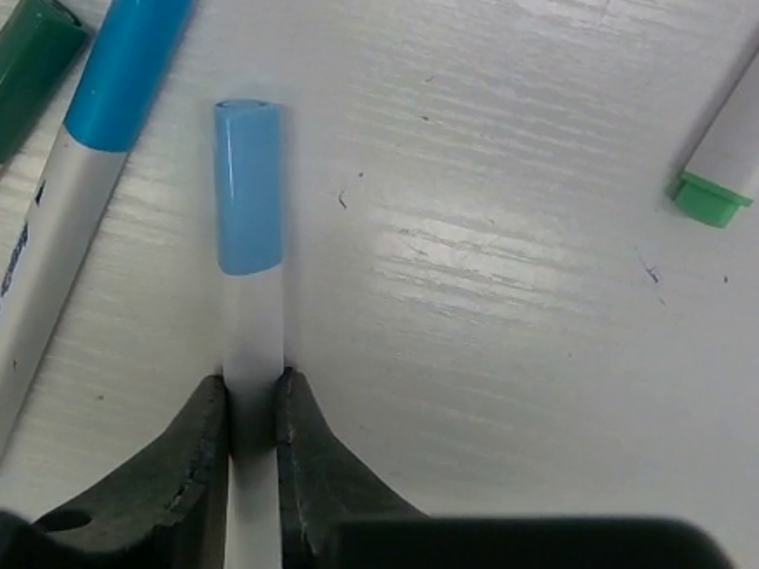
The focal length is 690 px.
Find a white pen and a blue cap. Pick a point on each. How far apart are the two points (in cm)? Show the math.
White pen: pixel (151, 7), depth: about 11.2 cm
Blue cap: pixel (135, 42), depth: about 11.4 cm
Difference across the image: about 0.6 cm
Depth difference = 11.4 - 11.2 = 0.2 cm
Total distance = sqrt(difference across the image^2 + depth difference^2) = sqrt(0.6^2 + 0.2^2) = 0.6 cm
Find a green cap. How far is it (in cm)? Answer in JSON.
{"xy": [12, 82], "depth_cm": 11.6}
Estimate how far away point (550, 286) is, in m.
0.138
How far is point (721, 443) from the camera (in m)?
0.154
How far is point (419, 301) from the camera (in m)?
0.140
